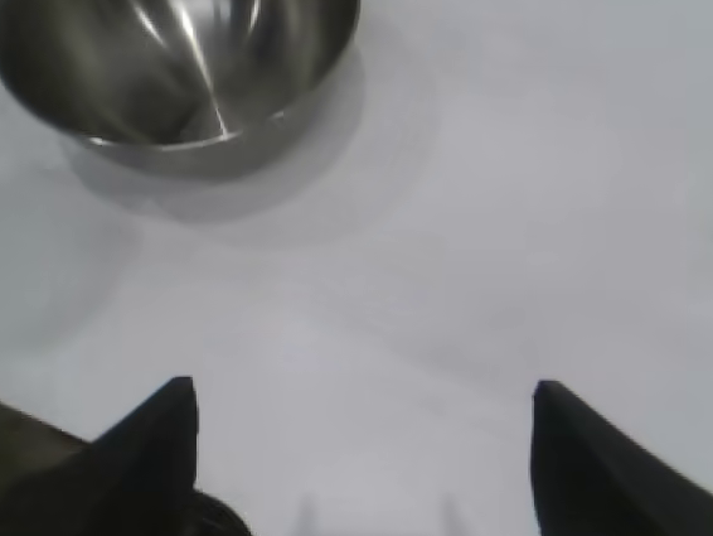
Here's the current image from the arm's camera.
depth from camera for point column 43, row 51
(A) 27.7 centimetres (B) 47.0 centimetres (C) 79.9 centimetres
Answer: A
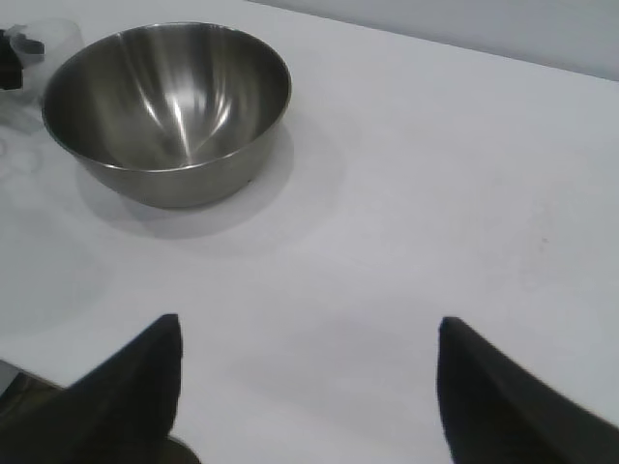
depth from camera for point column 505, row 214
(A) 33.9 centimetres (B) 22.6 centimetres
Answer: A
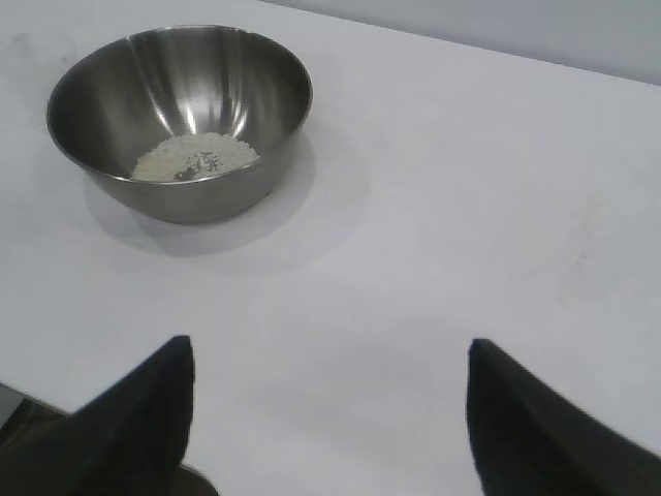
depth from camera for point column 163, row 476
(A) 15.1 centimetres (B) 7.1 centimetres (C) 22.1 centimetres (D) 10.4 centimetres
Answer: D
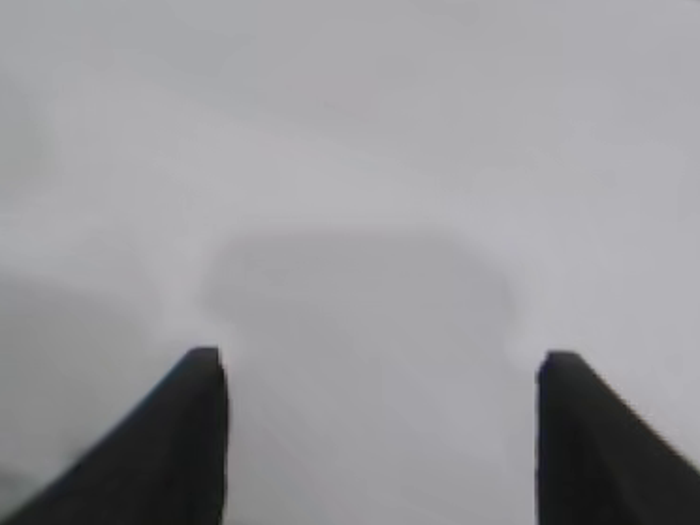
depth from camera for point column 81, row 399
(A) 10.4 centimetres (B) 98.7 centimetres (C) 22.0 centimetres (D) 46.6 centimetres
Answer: C
